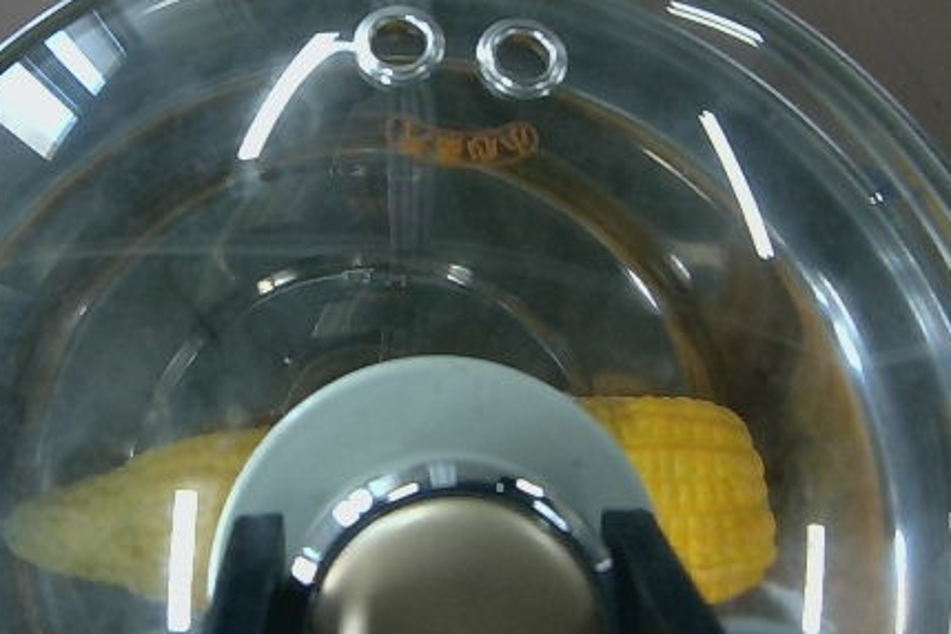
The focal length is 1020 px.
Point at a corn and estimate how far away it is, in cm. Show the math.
Pixel: (692, 451)
Opposite edges: (652, 398), (763, 572)
Size in pixels = √((763 − 652)² + (572 − 398)²) = 206 px
True size ≈ 4.4 cm
Depth = focal length × true size / size in pixels = 1020 × 4.4 / 206 = 21.8 cm
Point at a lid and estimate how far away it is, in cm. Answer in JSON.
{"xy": [311, 147], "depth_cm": 22.7}
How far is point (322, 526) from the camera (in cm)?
14.6
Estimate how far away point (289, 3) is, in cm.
21.3
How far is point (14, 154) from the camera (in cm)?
20.7
